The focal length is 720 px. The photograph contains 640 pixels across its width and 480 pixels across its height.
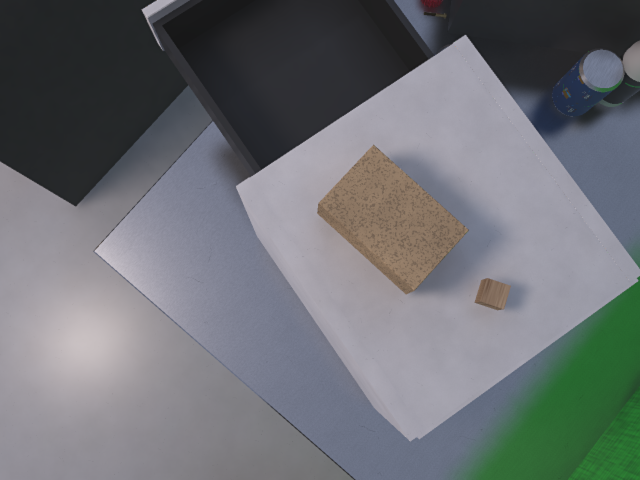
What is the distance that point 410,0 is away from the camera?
46.05 inches

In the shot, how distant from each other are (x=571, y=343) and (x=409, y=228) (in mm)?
532

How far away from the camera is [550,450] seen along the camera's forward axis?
1.075m

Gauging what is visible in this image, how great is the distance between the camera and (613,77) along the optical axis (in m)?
1.031

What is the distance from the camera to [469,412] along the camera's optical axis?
1080mm

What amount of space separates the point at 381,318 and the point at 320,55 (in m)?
0.352

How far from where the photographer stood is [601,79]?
40.56 inches

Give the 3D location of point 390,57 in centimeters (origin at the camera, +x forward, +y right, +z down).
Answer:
(89.4, 8.8, -22.7)

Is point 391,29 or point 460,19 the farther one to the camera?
point 460,19

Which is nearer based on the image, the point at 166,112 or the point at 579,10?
the point at 579,10

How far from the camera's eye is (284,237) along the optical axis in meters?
0.747

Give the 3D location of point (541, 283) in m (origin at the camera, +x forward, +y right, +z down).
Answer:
(0.747, 0.230, 0.045)

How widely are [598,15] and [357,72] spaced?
405 mm

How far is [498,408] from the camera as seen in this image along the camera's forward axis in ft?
3.550

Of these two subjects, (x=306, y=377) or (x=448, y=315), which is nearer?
(x=448, y=315)

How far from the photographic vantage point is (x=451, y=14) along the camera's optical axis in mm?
1147

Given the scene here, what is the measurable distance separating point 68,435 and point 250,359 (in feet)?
2.843
